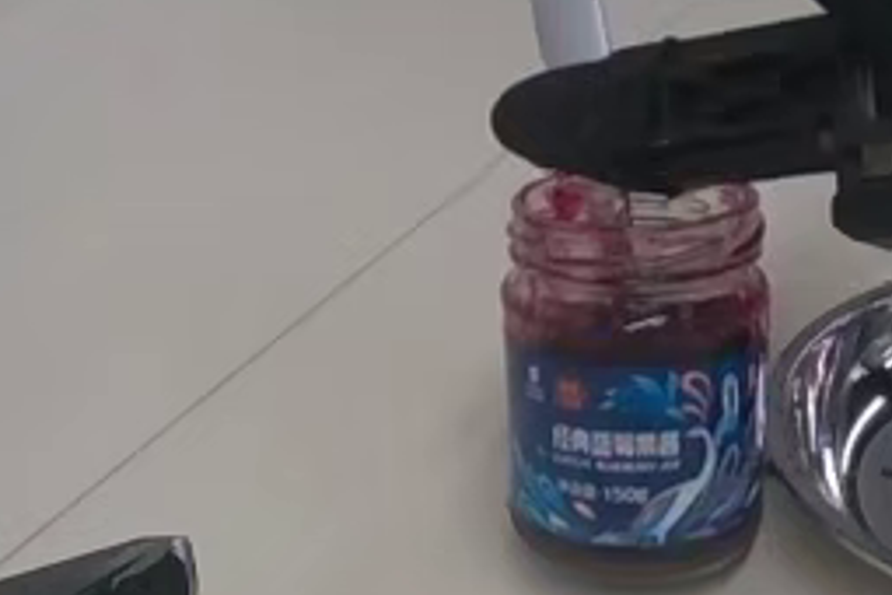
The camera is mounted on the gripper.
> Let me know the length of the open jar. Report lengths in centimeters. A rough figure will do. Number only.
8
